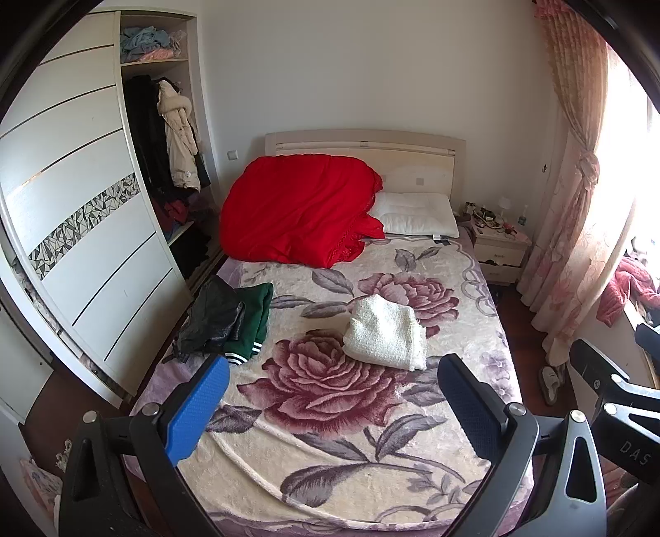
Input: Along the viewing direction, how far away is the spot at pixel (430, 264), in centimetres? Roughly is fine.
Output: That's 125 cm.
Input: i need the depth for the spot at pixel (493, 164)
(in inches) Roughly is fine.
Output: The depth is 56 in.
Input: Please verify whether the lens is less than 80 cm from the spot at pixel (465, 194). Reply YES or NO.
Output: NO
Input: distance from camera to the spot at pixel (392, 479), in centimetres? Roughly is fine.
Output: It's about 52 cm away.
